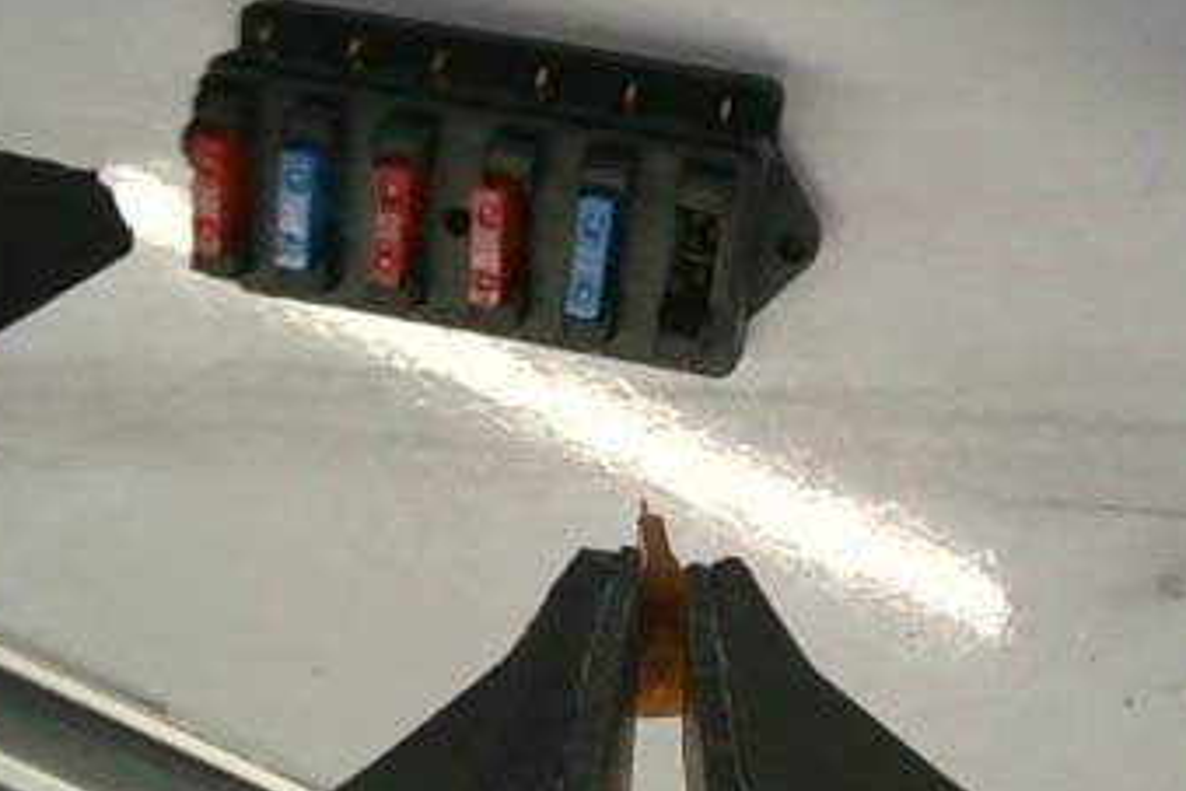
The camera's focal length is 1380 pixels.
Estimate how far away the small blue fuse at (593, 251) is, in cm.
21.8
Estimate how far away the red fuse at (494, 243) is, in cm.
21.4
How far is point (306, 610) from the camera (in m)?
0.29
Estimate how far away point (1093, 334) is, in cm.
24.2
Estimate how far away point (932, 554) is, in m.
0.26
